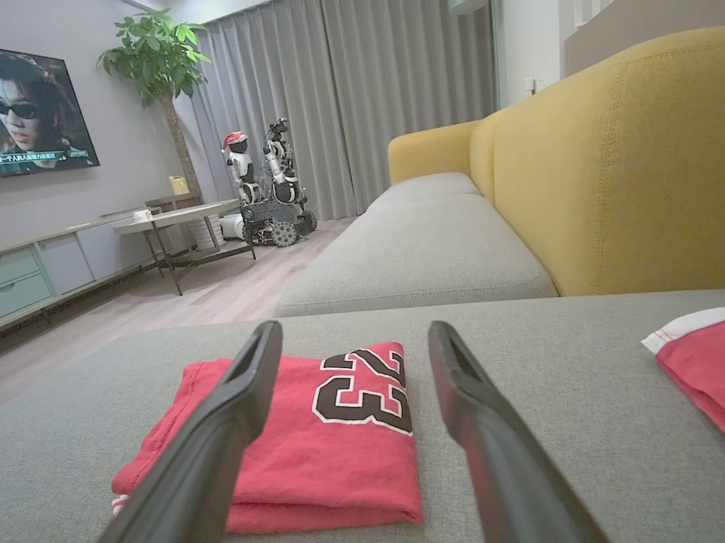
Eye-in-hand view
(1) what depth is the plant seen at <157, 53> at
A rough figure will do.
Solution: The camera is separated from the plant seen at <157, 53> by 298 centimeters.
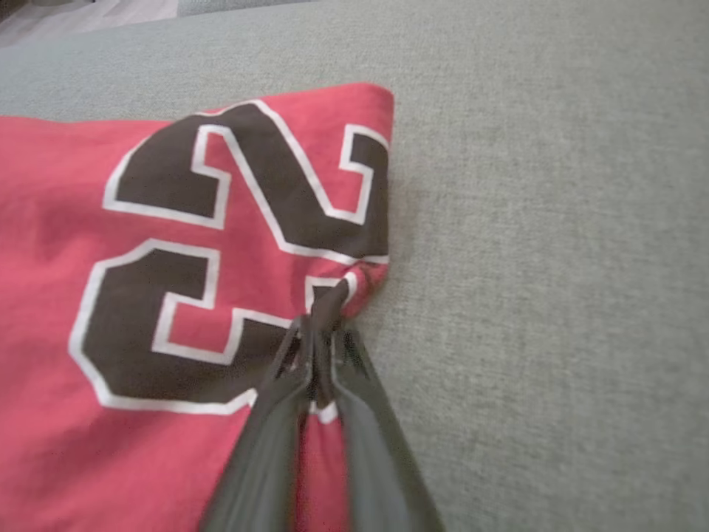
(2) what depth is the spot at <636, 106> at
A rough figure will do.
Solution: The camera is separated from the spot at <636, 106> by 19 centimeters.
